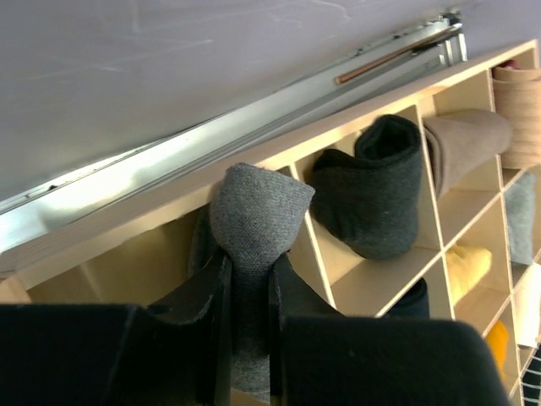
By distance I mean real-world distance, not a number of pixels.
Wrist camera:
distance from the spot at (22,188) to the spot at (357,373) is roughly 16 cm
Seen from the camera, the spot at (357,373) lies at a depth of 3 cm.
The scene depth at the spot at (22,188) is 14 cm.
Comparing how far the spot at (396,164) and the spot at (456,272) are from the camera, the nearer is the spot at (396,164).
